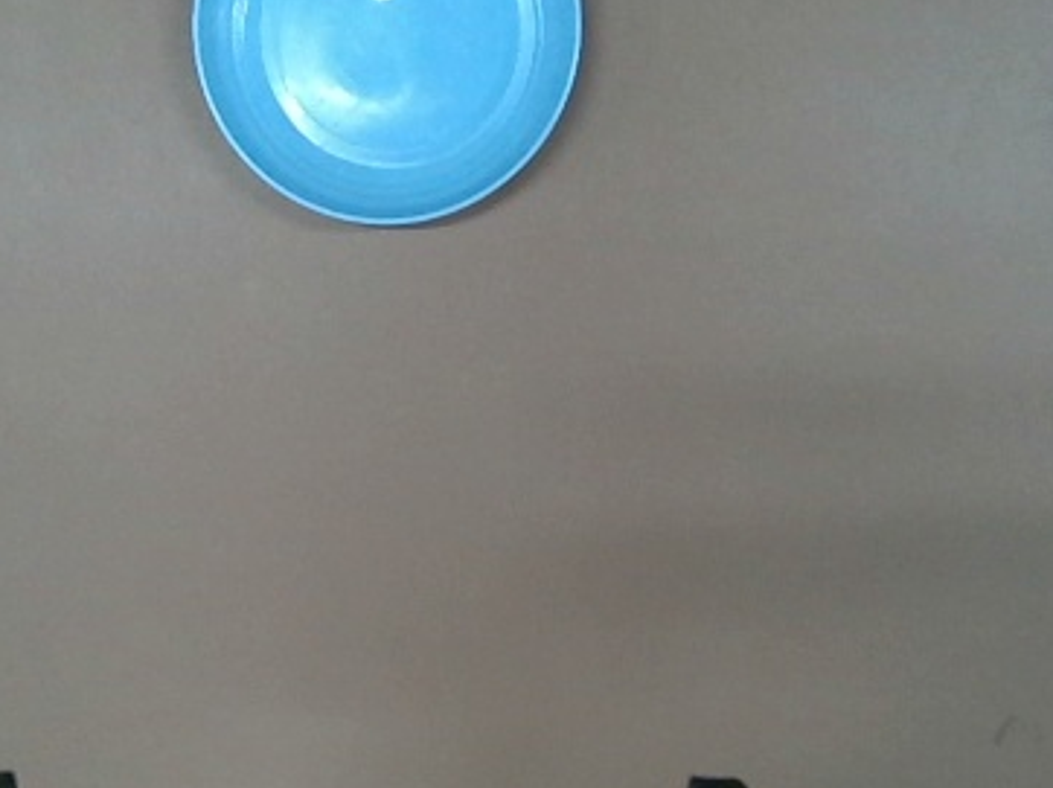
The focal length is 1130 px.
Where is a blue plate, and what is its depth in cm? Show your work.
Location: (388, 21)
Endpoints: (193, 24), (583, 24)
Size in the image = 583 - 193 = 390 px
Real size ≈ 20.0 cm
Depth = focal length × real size / size in the image = 1130 × 20.0 / 390 = 57.9 cm
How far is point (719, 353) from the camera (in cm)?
61.8
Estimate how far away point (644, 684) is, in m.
0.646
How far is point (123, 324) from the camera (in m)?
0.623
